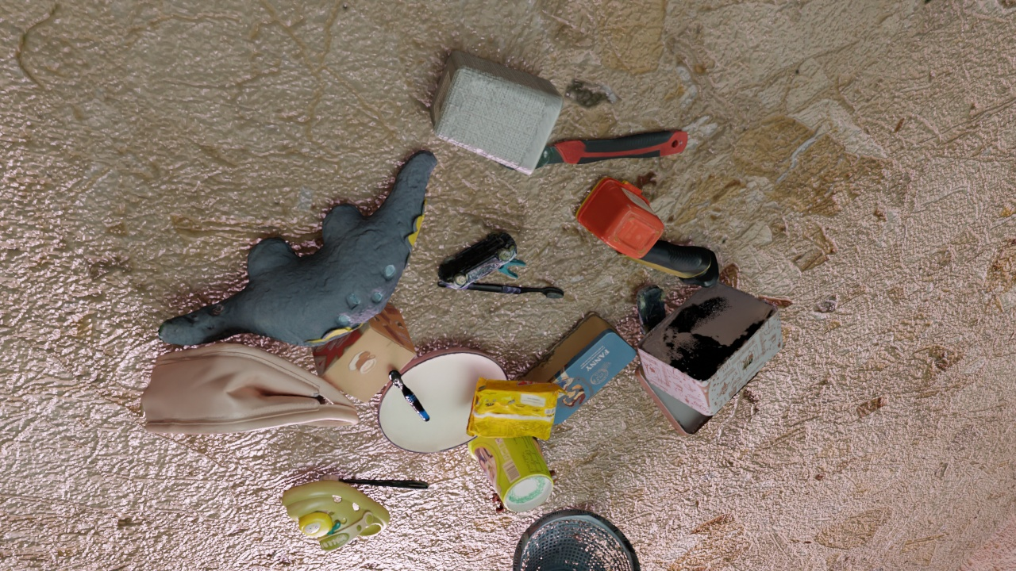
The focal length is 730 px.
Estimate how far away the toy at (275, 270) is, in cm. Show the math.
Endpoints: (158, 337), (428, 184)
Real size ≈ 34.5 cm
Apparent size = sqrt((428 - 158)^2 + (337 - 184)^2) = 310 px
Distance = focal length * real size / apparent size = 730 * 34.5 / 310 = 81.2 cm
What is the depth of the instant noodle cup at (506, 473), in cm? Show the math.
Endpoints: (482, 436), (527, 511)
Real size ≈ 13.3 cm
Apparent size = sqrt((527 - 482)^2 + (511 - 436)^2) = 87 px
Distance = focal length * real size / apparent size = 730 * 13.3 / 87 = 111.6 cm
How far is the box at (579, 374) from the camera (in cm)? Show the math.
Endpoints: (554, 424), (635, 350)
Real size ≈ 16.4 cm
Apparent size = sqrt((635 - 554)^2 + (424 - 350)^2) = 110 px
Distance = focal length * real size / apparent size = 730 * 16.4 / 110 = 108.8 cm
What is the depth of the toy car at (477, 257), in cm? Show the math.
Endpoints: (439, 283), (514, 239)
Real size ≈ 10.8 cm
Apparent size = sqrt((514 - 439)^2 + (283 - 239)^2) = 87 px
Distance = focal length * real size / apparent size = 730 * 10.8 / 87 = 90.6 cm
